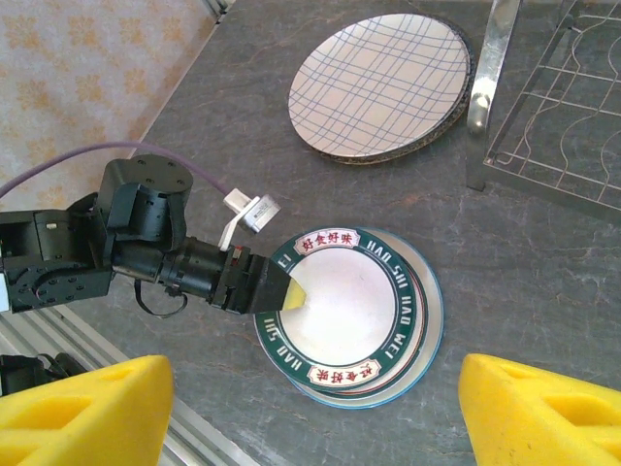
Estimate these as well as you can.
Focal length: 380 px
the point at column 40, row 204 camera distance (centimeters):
69
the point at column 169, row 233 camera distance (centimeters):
34
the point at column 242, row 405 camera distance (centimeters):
46
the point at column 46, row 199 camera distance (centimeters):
69
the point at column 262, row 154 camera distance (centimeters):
60
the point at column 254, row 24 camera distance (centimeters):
75
